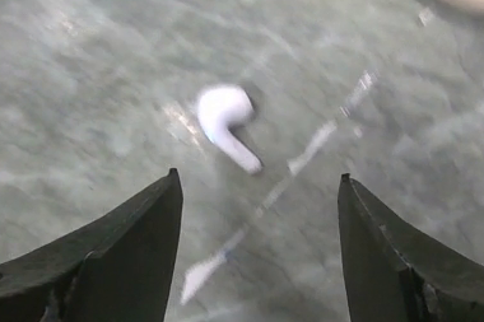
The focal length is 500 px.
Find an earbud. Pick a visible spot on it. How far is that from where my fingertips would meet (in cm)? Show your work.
Where the fingertips would meet: at (257, 190), depth ≈ 14.9 cm
Earbud: at (224, 105), depth ≈ 17.4 cm
Ahead = object depth - fingertip depth = 17.4 - 14.9 = 2.5 cm
Right of the fingertips ≈ -1.2 cm
Down from the fingertips ≈ -2.7 cm
Total distance = sqrt(ahead^2 + right^2 + down^2) = sqrt(2.5^2 + (-1.2)^2 + (-2.7)^2) = 3.9 cm
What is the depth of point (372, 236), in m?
0.097
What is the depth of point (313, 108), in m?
0.172
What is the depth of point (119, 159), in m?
0.183
